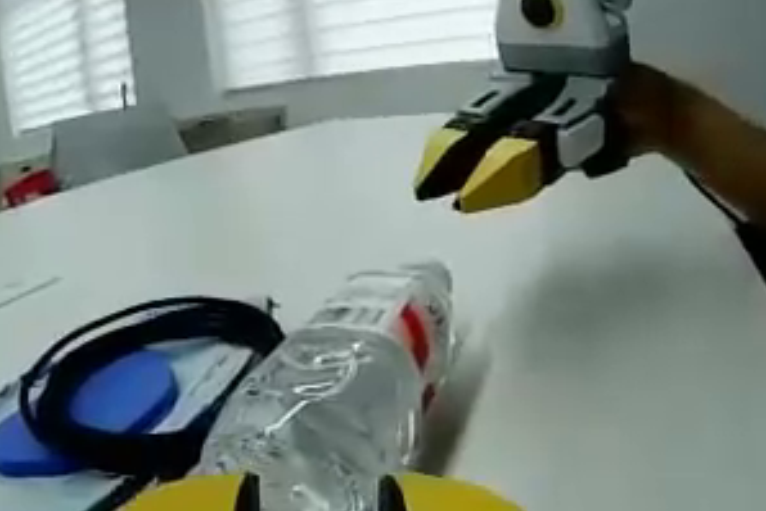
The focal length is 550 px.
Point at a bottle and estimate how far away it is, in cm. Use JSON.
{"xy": [322, 419], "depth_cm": 14.9}
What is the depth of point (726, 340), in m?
0.226
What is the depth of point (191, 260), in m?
0.479
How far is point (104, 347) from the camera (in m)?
0.265
